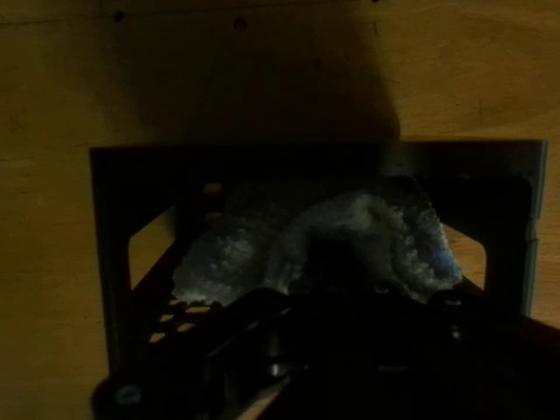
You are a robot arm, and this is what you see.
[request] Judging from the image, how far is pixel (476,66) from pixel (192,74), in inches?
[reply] 6.3in
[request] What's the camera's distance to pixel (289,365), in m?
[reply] 0.124m
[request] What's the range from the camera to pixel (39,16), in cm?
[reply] 23.8cm
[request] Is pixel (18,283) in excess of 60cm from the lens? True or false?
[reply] false
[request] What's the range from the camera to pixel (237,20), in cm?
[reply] 24.1cm
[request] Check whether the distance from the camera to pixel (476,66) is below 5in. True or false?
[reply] false
